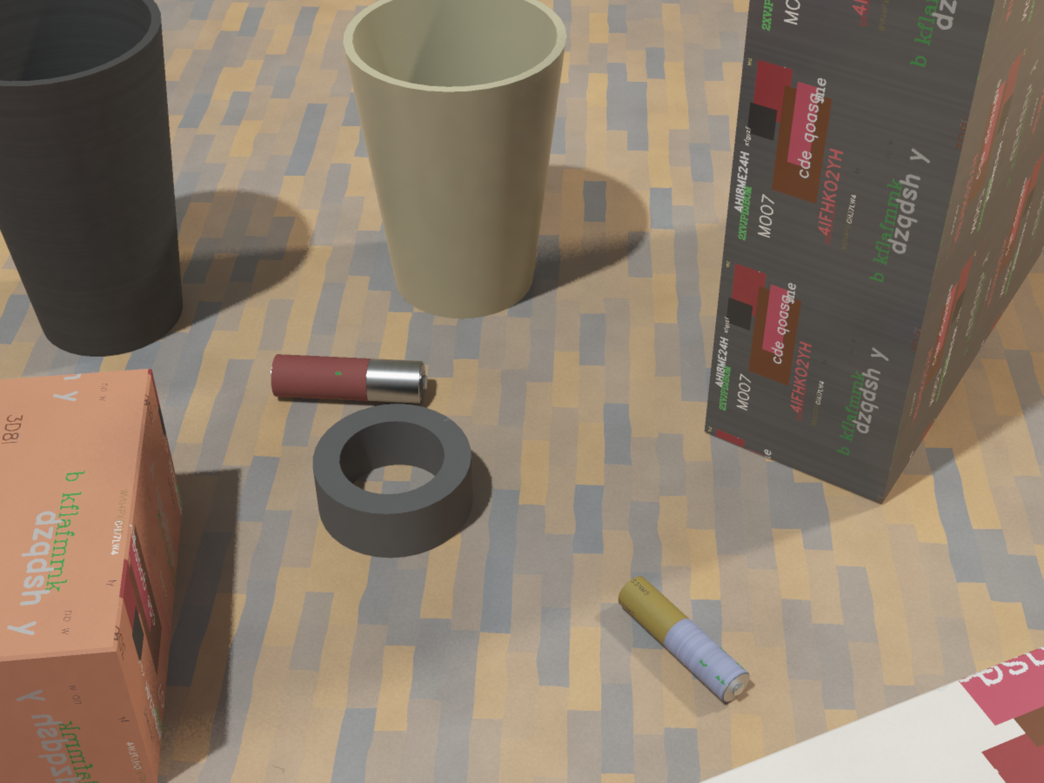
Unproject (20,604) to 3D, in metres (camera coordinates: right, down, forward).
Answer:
(-0.121, 0.051, 0.354)

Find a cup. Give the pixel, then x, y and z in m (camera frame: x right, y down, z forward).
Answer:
(458, 142), at (-0.020, -0.080, 0.469)

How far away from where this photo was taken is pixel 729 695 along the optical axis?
398 millimetres

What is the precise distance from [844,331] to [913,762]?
0.13 m

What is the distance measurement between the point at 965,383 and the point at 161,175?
0.915 feet

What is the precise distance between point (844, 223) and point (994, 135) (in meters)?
0.05

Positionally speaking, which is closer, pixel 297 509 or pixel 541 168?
pixel 297 509

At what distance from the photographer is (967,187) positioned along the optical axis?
1.294 ft

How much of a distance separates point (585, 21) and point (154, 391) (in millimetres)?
354

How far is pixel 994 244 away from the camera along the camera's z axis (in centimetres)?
46.1

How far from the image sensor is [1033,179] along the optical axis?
1.577 ft

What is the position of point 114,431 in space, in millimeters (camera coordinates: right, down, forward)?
(-111, 11, 399)

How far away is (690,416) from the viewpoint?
48.8 cm

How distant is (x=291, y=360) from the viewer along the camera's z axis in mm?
488

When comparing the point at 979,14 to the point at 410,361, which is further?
the point at 410,361

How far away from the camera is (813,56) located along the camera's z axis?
379 mm

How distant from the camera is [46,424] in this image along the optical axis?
0.40 m

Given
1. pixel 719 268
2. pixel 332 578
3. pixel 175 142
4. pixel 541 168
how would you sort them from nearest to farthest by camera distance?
pixel 332 578 → pixel 541 168 → pixel 719 268 → pixel 175 142
